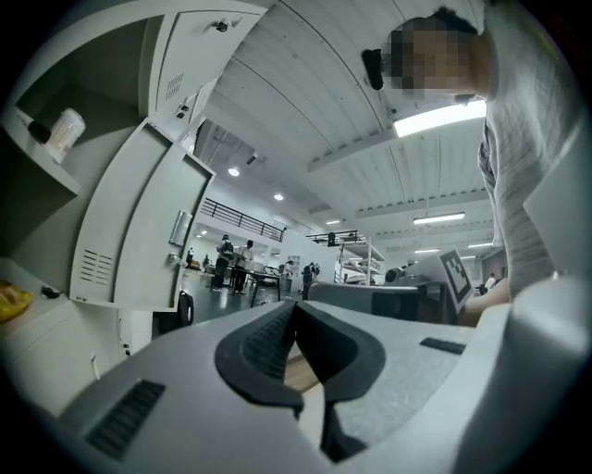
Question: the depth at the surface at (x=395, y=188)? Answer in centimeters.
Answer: 232.0

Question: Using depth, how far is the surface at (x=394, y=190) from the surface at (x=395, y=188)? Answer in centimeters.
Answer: 7.0

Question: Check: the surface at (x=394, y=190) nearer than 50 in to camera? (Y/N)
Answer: N

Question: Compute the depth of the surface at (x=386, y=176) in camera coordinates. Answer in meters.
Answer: 2.110

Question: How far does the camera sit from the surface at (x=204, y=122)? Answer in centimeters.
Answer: 249.8

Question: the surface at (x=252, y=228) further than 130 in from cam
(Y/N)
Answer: Y

